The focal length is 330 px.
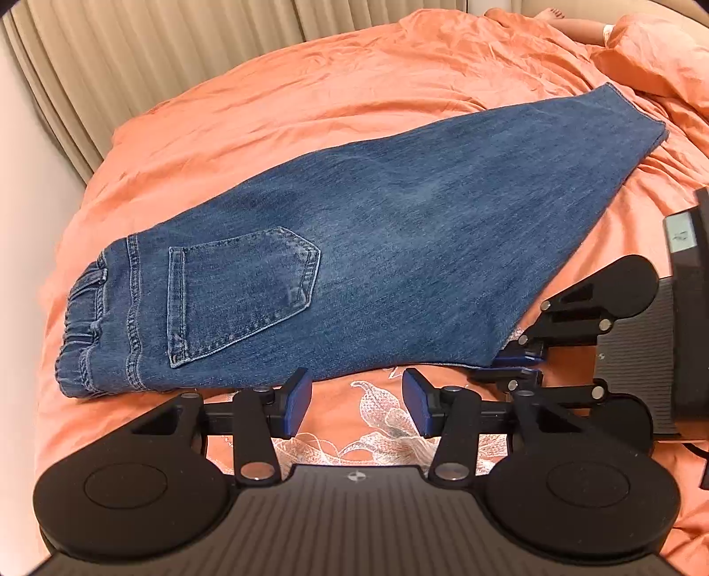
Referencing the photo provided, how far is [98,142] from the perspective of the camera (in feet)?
3.83

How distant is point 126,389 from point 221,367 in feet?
0.30

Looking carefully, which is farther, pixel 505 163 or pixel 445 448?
pixel 505 163

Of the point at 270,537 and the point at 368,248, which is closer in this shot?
the point at 270,537

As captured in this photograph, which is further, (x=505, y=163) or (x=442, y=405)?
(x=505, y=163)

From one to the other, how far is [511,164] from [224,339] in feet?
1.12

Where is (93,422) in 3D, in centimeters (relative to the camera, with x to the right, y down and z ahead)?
(-23.5, 11.0, 21.0)

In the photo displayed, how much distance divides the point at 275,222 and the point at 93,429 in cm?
26.1

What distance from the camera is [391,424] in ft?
0.58

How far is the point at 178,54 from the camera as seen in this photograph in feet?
3.63

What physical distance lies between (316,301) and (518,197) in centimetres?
22.3

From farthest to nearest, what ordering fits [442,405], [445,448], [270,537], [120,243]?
[120,243]
[442,405]
[445,448]
[270,537]

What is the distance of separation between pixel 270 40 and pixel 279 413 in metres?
1.86

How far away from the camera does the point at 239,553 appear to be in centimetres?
3.9

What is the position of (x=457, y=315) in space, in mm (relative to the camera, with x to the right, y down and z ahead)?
(71, 12, 227)

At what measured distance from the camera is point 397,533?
45 millimetres

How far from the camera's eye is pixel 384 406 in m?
0.19

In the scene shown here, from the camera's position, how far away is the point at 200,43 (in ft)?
3.69

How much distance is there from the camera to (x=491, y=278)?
0.24 m

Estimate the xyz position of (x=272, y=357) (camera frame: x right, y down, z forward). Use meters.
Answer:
(-0.059, 0.041, 0.223)

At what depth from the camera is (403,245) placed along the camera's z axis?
0.838 ft

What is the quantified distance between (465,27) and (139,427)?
120.7 cm

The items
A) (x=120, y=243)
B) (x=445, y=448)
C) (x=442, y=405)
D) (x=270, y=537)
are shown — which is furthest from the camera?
(x=120, y=243)
